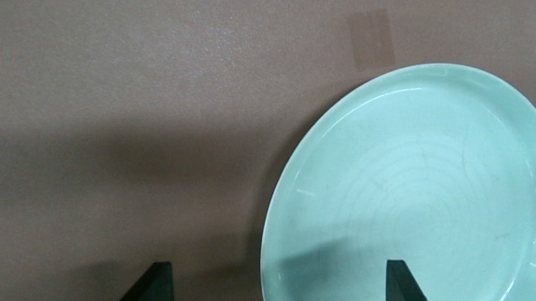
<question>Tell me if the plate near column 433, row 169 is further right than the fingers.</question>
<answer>yes</answer>
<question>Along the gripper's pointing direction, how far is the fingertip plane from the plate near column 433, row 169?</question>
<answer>~1.5 inches</answer>
